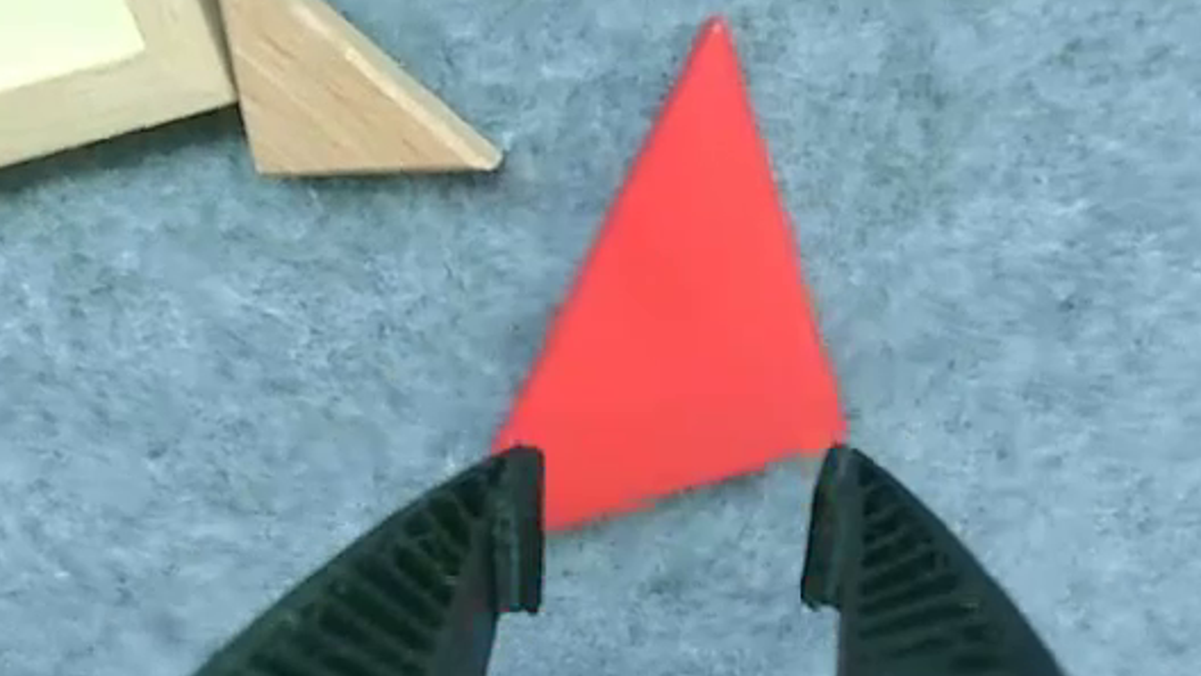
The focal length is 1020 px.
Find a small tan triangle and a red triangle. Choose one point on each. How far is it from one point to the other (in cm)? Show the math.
Small tan triangle: at (324, 80), depth ≈ 13.9 cm
Red triangle: at (685, 310), depth ≈ 15.5 cm
Offset across the image ≈ 5.9 cm
Depth offset = 15.5 − 13.9 = 1.6 cm
Total distance = √(offset across the image² + depth offset²) = √(5.9² + 1.6²) = 6.1 cm
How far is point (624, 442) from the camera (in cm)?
16.3
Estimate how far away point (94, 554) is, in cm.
18.0
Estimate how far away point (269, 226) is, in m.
0.158
